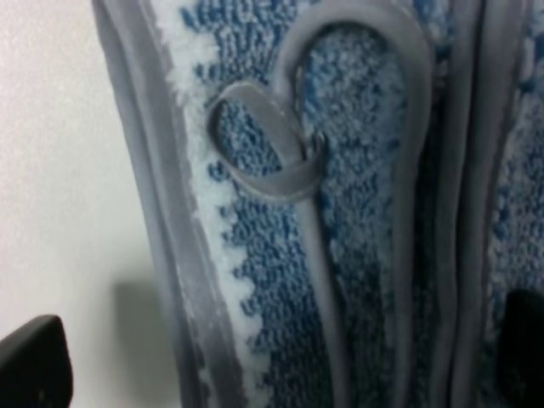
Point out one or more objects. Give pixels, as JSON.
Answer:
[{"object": "towel", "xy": [357, 221]}]

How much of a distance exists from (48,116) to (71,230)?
0.028 m

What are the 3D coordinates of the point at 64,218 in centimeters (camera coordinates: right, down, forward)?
(-5.0, 0.4, 12.7)

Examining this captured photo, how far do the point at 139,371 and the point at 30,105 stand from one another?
0.244 feet

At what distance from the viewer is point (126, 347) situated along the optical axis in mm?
139

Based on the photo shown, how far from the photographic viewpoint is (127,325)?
0.137m

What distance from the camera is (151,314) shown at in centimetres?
13.7

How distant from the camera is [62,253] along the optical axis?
12.9 centimetres

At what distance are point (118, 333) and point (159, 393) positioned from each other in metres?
0.022

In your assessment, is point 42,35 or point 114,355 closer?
point 42,35

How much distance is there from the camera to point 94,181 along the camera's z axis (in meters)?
0.126

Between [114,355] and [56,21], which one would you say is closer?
[56,21]

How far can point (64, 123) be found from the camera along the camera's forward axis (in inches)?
4.78

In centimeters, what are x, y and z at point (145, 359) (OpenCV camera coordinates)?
(-3.4, 4.3, 14.1)

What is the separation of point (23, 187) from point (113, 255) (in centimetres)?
2.6

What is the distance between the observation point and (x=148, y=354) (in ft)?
0.461

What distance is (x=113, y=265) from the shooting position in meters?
0.132
